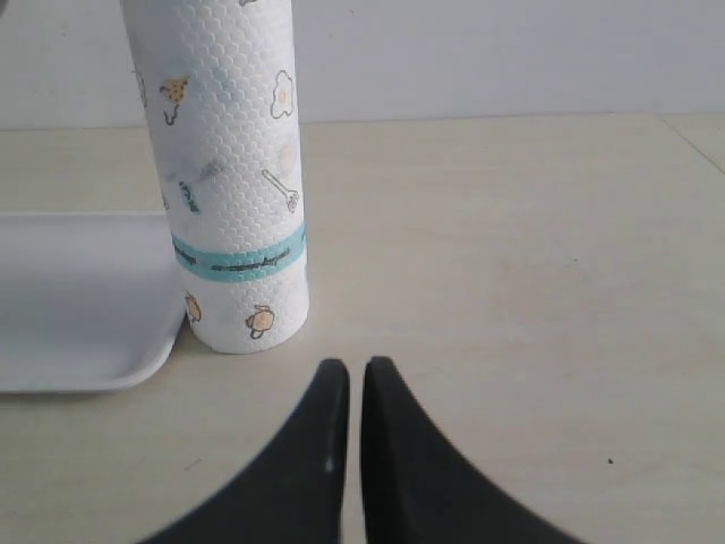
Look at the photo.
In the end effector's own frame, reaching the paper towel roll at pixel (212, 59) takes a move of 67 mm left, 63 mm up and 177 mm forward.
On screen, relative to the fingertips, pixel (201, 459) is lower.
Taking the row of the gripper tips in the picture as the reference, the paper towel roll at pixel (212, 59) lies above it.
